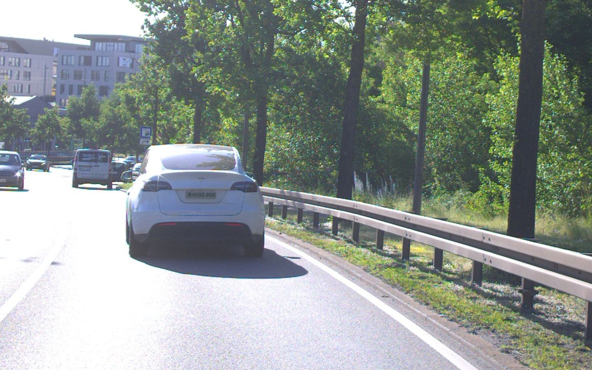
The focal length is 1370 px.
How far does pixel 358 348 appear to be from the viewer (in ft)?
34.7

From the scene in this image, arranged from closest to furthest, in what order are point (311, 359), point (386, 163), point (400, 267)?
point (311, 359) < point (400, 267) < point (386, 163)

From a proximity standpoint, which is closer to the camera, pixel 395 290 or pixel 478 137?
pixel 395 290

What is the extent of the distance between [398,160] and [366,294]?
35.0 m

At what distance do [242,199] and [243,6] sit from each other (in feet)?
73.1

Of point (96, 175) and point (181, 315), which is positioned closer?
point (181, 315)

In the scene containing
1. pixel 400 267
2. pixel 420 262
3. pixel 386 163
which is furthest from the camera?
pixel 386 163

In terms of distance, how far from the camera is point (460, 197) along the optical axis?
38136mm

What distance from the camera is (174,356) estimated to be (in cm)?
1009

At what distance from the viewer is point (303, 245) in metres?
22.0

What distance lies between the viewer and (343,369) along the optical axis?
376 inches

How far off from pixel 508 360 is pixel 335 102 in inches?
1767

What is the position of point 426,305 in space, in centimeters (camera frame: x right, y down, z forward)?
(126, 115, 1317)

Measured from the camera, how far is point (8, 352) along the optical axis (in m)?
10.3

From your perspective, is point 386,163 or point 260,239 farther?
point 386,163

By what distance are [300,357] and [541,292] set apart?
123 inches

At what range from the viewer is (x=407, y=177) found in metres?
49.8

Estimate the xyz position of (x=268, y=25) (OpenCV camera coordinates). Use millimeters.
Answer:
(-735, -4285, 36902)

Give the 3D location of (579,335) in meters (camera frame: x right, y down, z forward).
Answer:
(2.25, 1.19, 10.86)

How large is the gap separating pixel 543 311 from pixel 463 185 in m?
32.4

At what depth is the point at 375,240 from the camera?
22.1 metres

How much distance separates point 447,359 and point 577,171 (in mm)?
21993

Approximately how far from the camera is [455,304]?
12774 mm
